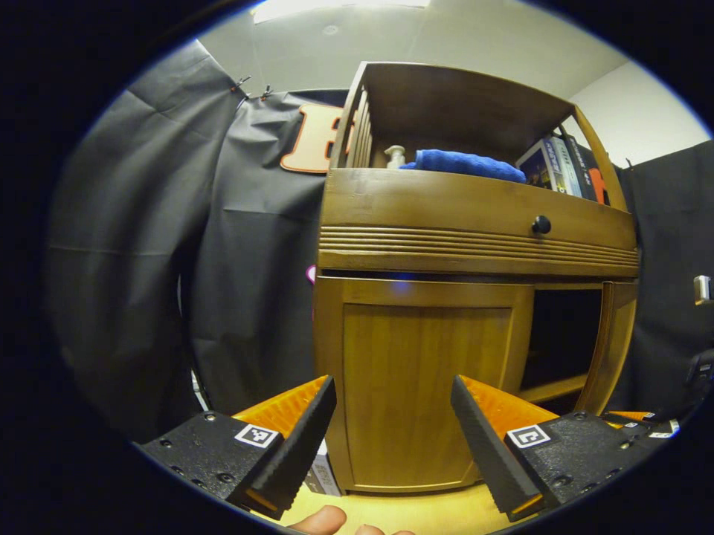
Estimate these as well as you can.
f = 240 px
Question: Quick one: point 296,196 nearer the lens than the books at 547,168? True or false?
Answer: False.

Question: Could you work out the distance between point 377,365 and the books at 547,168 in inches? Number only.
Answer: 22.0

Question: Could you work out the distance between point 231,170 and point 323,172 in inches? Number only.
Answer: 11.0

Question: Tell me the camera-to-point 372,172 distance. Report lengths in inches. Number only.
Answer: 10.7

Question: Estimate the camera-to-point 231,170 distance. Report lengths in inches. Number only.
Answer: 22.6

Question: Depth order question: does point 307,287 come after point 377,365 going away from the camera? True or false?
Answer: True.

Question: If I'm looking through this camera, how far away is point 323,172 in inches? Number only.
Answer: 25.8

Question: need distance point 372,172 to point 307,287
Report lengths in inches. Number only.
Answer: 17.0

